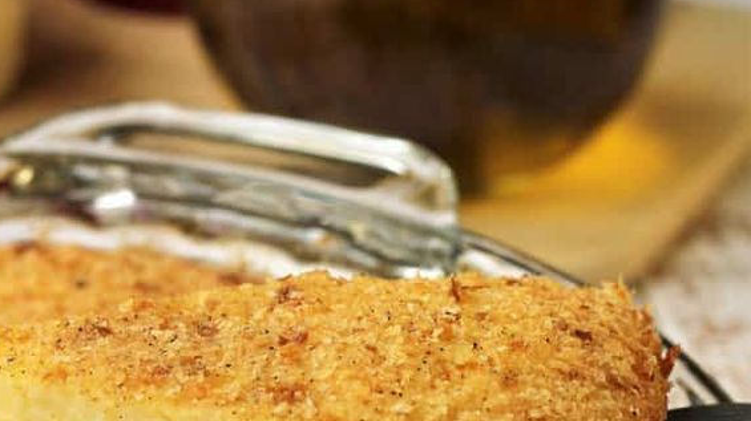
How long is the glass dish handle at (262, 133), as best you can tell?
A. 0.041 m B. 0.061 m C. 0.091 m D. 0.136 m
Answer: C
Can you tell how far the glass dish handle at (262, 133) is from the camera?
A. 1.157 m B. 0.238 m C. 0.683 m D. 0.404 m
Answer: C
